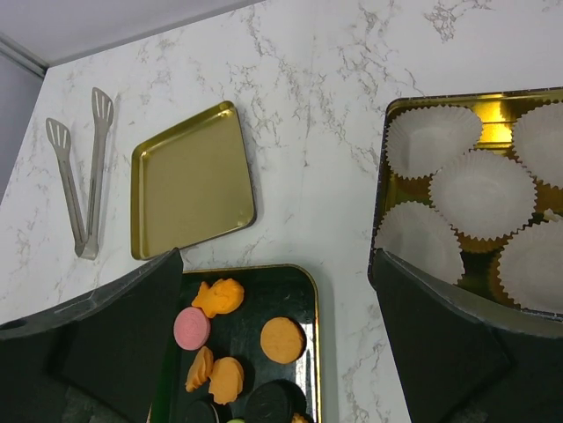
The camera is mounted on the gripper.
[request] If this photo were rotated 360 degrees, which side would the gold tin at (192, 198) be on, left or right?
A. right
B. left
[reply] B
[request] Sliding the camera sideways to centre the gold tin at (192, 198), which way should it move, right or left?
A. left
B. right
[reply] A
